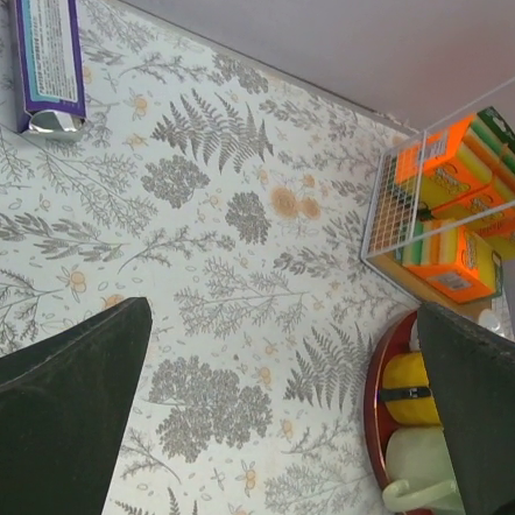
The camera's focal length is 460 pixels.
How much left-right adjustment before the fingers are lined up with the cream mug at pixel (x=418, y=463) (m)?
It comes to 0.144 meters to the right.

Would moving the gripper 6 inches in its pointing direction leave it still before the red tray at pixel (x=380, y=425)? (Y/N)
N.

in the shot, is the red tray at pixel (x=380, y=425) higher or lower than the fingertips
The red tray at pixel (x=380, y=425) is lower in the shot.

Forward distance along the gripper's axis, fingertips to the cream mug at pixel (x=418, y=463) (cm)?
Around 6.0 centimeters to go.

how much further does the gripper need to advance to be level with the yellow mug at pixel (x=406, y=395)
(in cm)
12.2 centimeters more.

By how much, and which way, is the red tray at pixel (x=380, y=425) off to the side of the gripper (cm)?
Probably 11.2 centimeters to the right.

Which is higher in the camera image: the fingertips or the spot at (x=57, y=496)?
In the camera image, the fingertips appear higher than the spot at (x=57, y=496).

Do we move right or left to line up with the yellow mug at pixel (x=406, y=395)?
That's right.

